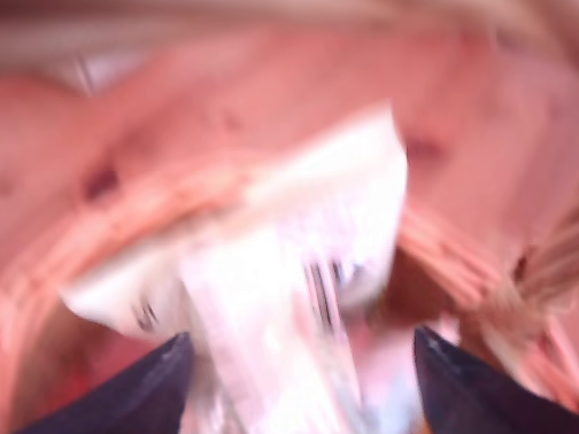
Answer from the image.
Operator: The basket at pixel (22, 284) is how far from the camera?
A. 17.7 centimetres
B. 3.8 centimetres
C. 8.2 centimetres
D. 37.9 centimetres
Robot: A. 17.7 centimetres
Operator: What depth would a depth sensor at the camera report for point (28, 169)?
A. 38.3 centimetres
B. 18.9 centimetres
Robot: A. 38.3 centimetres
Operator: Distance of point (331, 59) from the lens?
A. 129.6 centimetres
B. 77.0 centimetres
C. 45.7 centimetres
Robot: C. 45.7 centimetres
